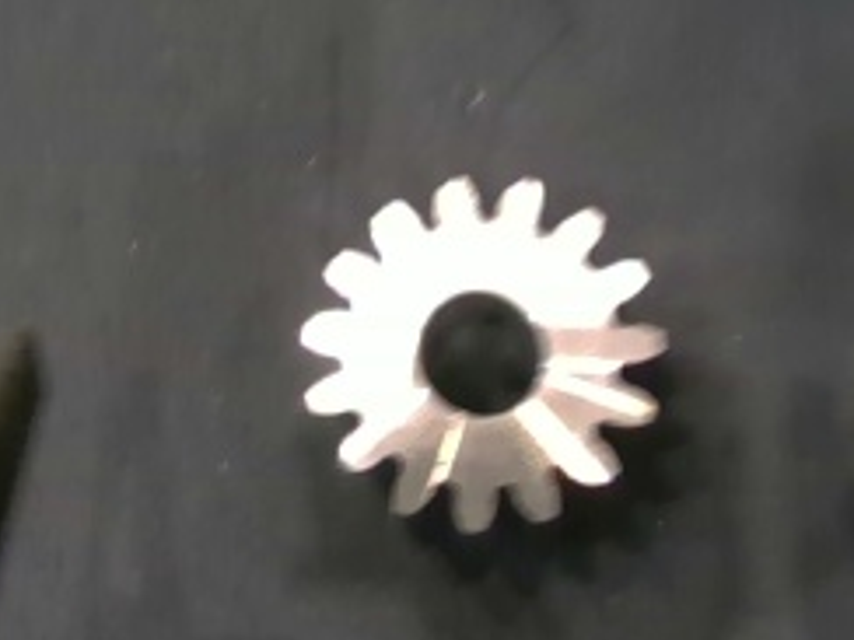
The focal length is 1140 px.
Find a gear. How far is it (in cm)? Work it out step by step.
Position in the image: (477, 344)
Opposite edges: (320, 354), (656, 354)
Span in the image = 656 - 320 = 336 px
Real span: about 4.5 cm
Depth = focal length * real span / span in the image = 1140 * 4.5 / 336 = 15.3 cm
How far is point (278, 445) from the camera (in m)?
0.161
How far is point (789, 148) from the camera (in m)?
0.156
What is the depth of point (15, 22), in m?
0.166
